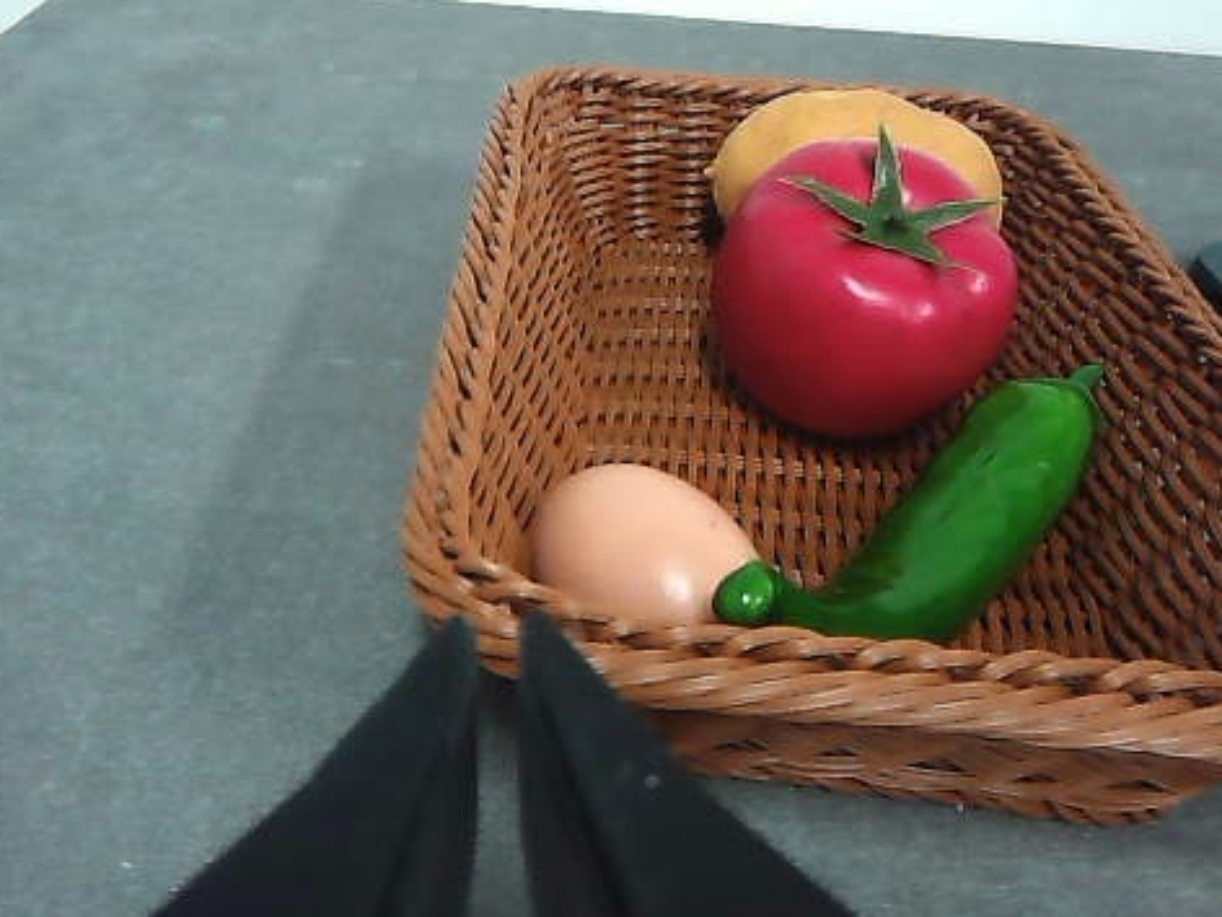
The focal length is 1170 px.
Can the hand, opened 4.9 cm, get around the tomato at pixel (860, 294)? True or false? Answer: False
